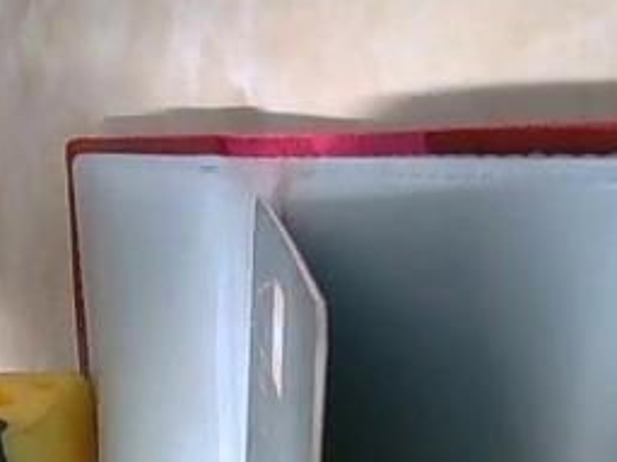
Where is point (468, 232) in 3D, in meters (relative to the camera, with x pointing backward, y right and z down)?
(-0.093, 0.015, 0.000)

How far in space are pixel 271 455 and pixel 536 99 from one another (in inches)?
1.94

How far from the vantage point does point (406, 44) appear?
0.371ft

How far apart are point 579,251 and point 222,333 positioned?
0.063 meters

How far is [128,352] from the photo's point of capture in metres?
0.156

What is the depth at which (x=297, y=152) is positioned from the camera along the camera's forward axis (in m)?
0.127

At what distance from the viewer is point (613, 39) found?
0.089m

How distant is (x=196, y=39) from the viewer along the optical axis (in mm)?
156

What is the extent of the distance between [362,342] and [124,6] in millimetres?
99

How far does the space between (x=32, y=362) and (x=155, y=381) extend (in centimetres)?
8.3

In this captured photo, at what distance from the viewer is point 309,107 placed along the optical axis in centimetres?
12.9

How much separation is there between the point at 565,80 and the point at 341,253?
31 mm

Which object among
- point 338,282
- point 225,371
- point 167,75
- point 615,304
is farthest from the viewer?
point 167,75

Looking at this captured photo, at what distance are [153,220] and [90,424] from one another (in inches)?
1.64

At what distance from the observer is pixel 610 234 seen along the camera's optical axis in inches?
3.11

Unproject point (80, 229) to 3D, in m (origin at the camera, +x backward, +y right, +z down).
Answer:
(-0.175, -0.042, 0.000)

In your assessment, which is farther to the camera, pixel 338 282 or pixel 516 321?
pixel 338 282

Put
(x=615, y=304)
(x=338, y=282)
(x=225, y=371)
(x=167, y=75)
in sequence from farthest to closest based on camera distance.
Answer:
(x=167, y=75) > (x=225, y=371) > (x=338, y=282) > (x=615, y=304)

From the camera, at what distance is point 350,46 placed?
12.2 centimetres

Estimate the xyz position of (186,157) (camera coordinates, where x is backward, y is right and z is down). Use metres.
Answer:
(-0.142, -0.018, -0.010)

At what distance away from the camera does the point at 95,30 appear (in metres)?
0.190

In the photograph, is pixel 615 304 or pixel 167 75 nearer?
pixel 615 304

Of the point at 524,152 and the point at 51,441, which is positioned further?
the point at 51,441
